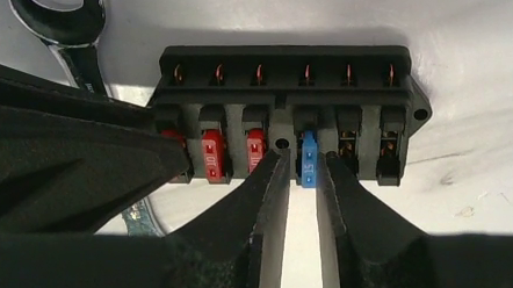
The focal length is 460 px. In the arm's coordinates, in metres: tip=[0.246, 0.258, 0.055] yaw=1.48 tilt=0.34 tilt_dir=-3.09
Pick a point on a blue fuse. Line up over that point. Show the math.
Blue fuse: at (309, 139)
Going straight down, the gripper lands at: (296, 139)
Gap right in the picture ≈ 0.005 m
Gap up in the picture ≈ 0.000 m
Picture right, in the arm's axes = (cos(yaw), sin(yaw)) = (cos(1.48), sin(1.48)) = (0.091, 0.996)
Picture up, in the arm's axes = (-sin(yaw), cos(yaw)) = (-0.996, 0.091)
Move = gap right * picture right + gap up * picture up = 0.005 * (0.091, 0.996) + 0.000 * (-0.996, 0.091) = (0.000, 0.005) m
Target = tip + move = (0.246, 0.258) + (0.000, 0.005) = (0.246, 0.263) m
Length of the move = sqrt(0.000^2 + 0.005^2) = 0.005 m
Lined up before the move (within 0.02 m)? 0.005 < 0.02, so yes
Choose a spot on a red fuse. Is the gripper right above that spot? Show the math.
Red fuse: at (212, 143)
Going straight down, the gripper lands at: (296, 139)
Gap right in the picture ≈ -0.030 m
Gap up in the picture ≈ -0.003 m
Picture right, in the arm's axes = (cos(yaw), sin(yaw)) = (cos(1.48), sin(1.48)) = (0.091, 0.996)
Picture up, in the arm's axes = (-sin(yaw), cos(yaw)) = (-0.996, 0.091)
Move = gap right * picture right + gap up * picture up = -0.030 * (0.091, 0.996) + (-0.003) * (-0.996, 0.091) = (0.000, -0.030) m
Target = tip + move = (0.246, 0.258) + (0.000, -0.030) = (0.246, 0.228) m
Length of the move = sqrt(0.000^2 + (-0.030)^2) = 0.030 m
Lined up (within 0.02 m)? 0.030 >= 0.02, so no
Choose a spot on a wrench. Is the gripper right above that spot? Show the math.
Wrench: at (69, 31)
Going straight down, the gripper lands at: (296, 139)
Gap right in the picture ≈ -0.086 m
Gap up in the picture ≈ 0.029 m
Picture right, in the arm's axes = (cos(yaw), sin(yaw)) = (cos(1.48), sin(1.48)) = (0.091, 0.996)
Picture up, in the arm's axes = (-sin(yaw), cos(yaw)) = (-0.996, 0.091)
Move = gap right * picture right + gap up * picture up = -0.086 * (0.091, 0.996) + 0.029 * (-0.996, 0.091) = (-0.037, -0.083) m
Target = tip + move = (0.246, 0.258) + (-0.037, -0.083) = (0.209, 0.175) m
Length of the move = sqrt((-0.037)^2 + (-0.083)^2) = 0.091 m
Lined up (within 0.02 m)? 0.091 >= 0.02, so no
